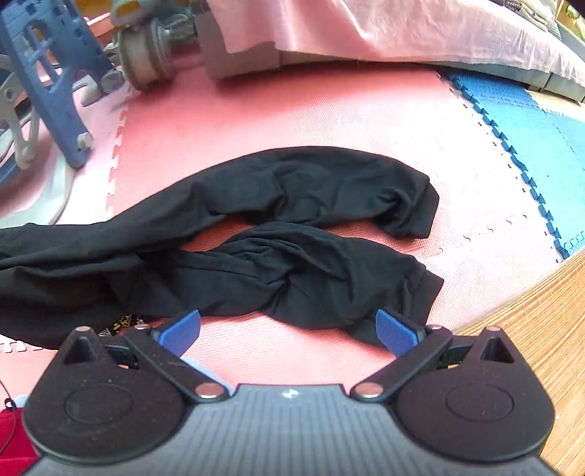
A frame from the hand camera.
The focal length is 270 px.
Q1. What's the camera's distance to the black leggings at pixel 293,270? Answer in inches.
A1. 15.2 inches

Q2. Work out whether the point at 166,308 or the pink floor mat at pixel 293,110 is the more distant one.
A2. the pink floor mat at pixel 293,110

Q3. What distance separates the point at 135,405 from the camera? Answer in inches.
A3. 1.7 inches

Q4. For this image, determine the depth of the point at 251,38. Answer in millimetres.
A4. 433 millimetres

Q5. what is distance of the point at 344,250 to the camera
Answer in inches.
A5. 14.2 inches

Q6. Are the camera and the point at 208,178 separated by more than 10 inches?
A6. yes

